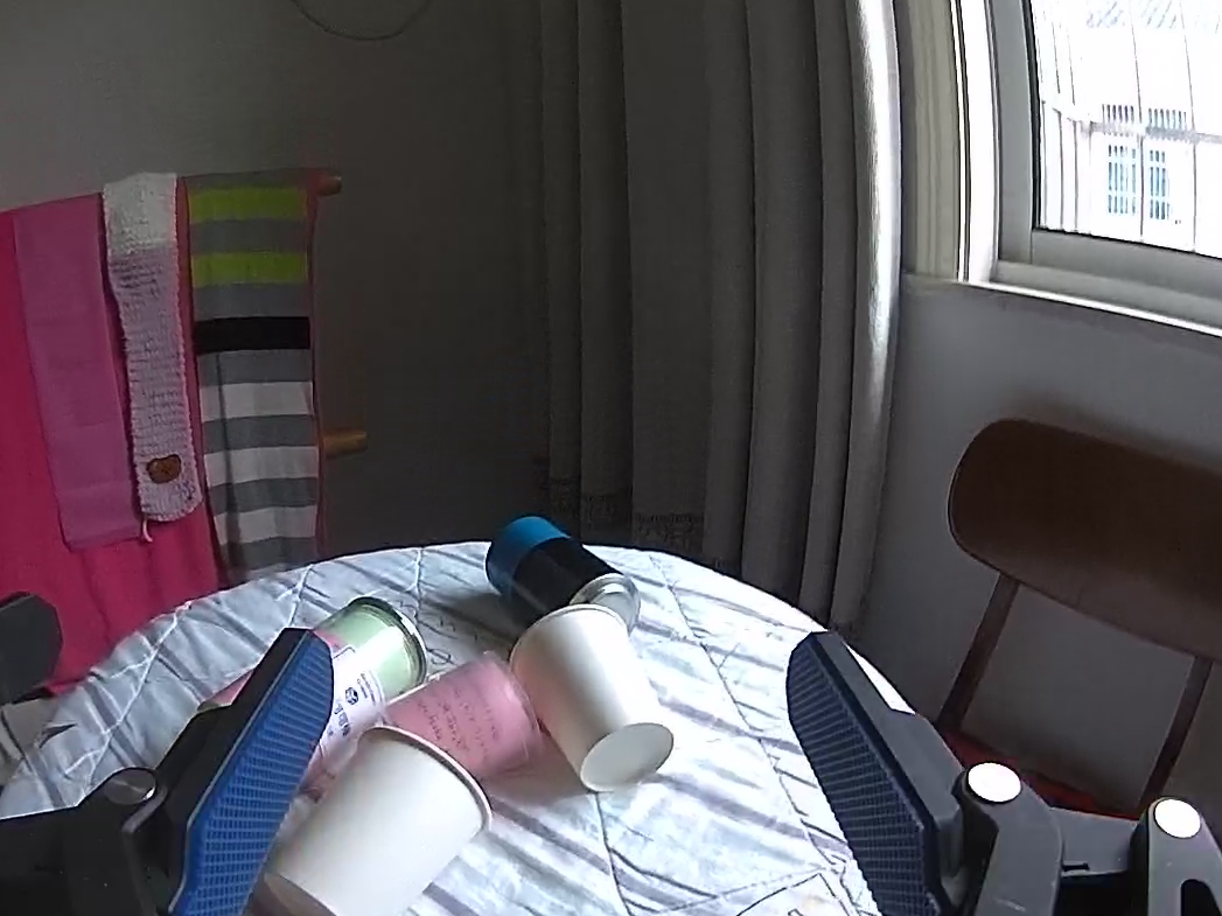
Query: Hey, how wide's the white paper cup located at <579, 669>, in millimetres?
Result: 59
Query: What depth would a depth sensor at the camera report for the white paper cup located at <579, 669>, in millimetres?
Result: 361
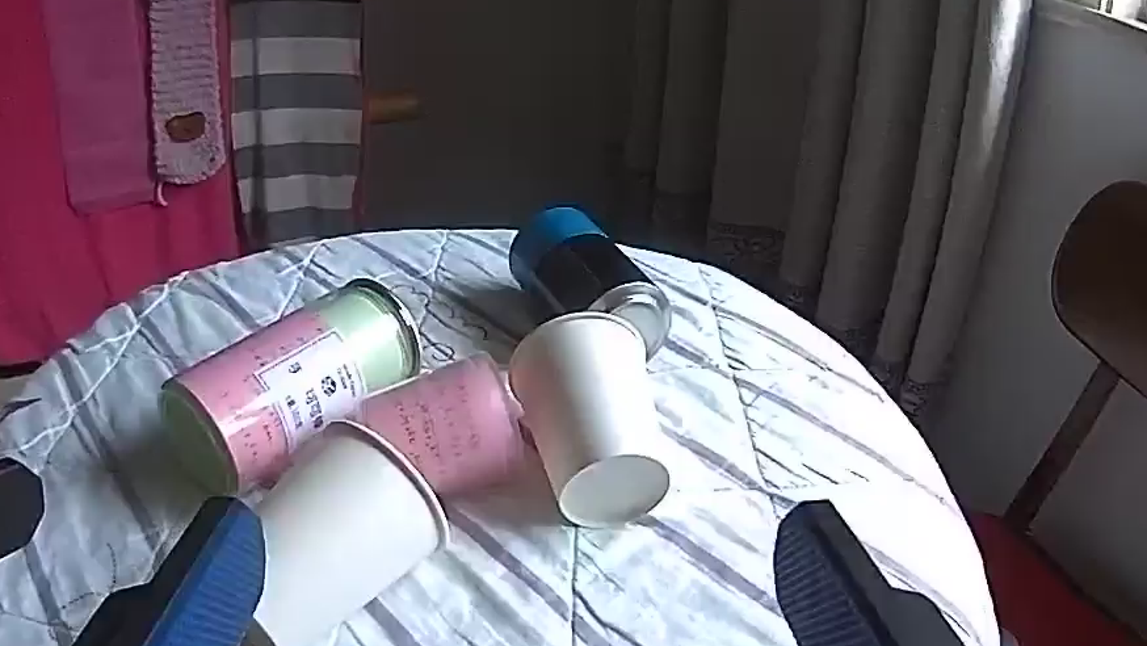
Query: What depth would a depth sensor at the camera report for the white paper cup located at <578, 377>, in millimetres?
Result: 376
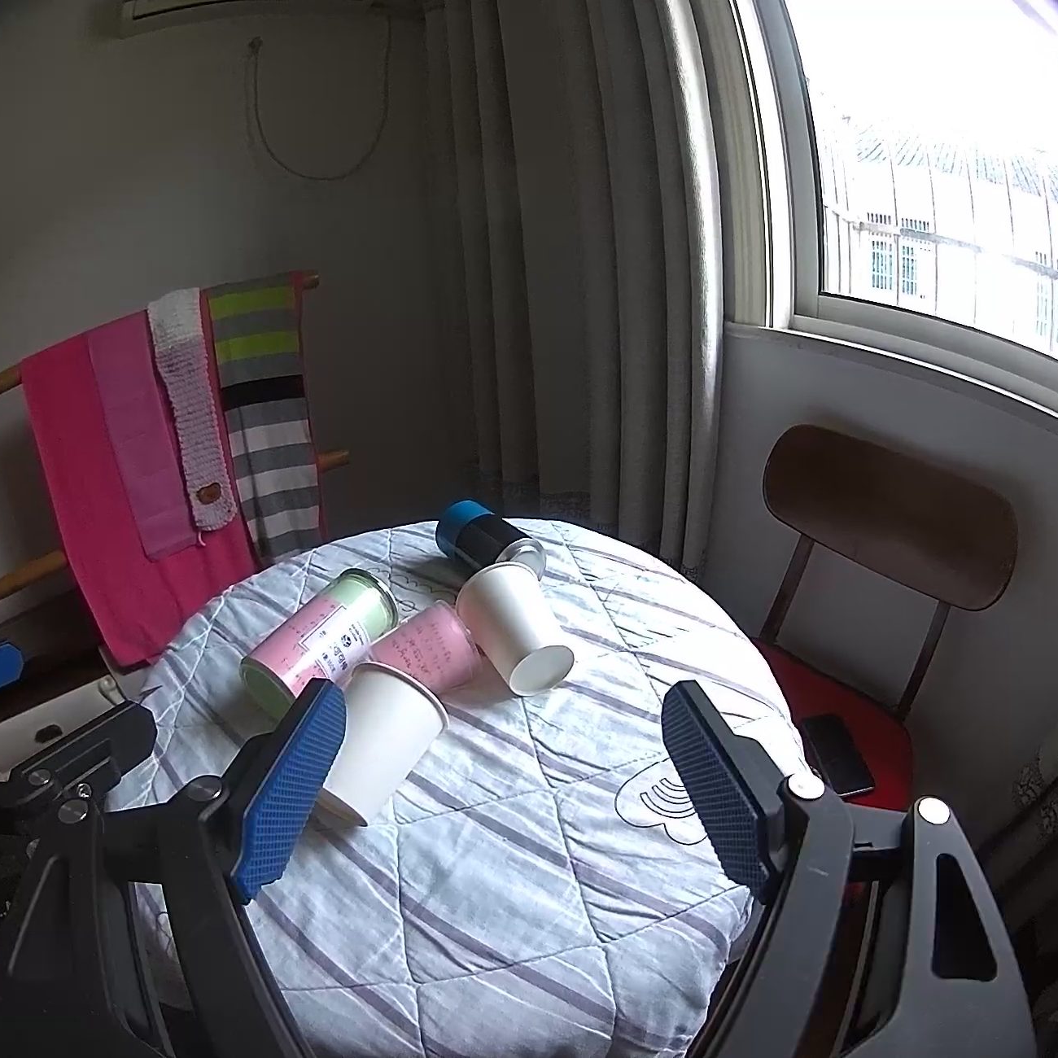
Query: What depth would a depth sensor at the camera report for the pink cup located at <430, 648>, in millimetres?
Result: 347
